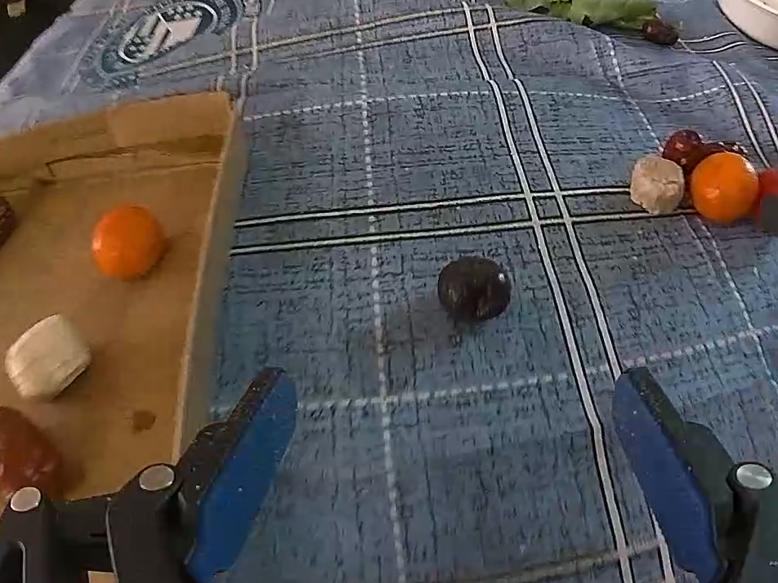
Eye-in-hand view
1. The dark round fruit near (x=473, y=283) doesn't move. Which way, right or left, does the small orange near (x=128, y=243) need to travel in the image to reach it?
right
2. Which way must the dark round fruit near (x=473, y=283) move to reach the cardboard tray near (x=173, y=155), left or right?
left
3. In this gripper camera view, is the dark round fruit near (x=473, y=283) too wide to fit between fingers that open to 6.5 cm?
no
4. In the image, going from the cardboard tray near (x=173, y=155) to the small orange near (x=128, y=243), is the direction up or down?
down
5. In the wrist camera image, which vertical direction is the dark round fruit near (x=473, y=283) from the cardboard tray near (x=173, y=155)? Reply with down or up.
down
